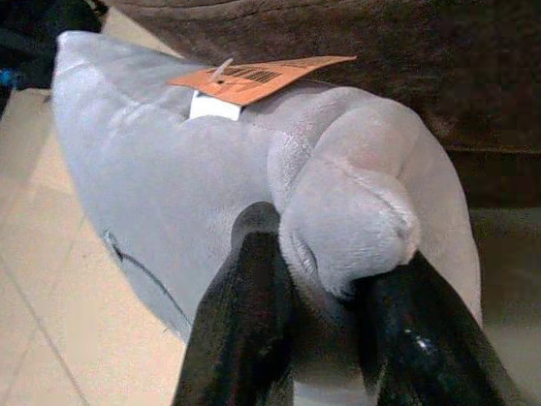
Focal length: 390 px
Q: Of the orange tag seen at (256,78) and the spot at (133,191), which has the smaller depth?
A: orange tag seen at (256,78)
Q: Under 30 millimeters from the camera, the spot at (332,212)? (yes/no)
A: no
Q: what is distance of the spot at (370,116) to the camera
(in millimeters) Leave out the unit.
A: 94
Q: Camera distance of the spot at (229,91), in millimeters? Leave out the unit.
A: 132
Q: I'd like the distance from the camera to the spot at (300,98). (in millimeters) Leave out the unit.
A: 116
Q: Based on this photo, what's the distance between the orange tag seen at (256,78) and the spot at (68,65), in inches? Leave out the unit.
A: 6.9
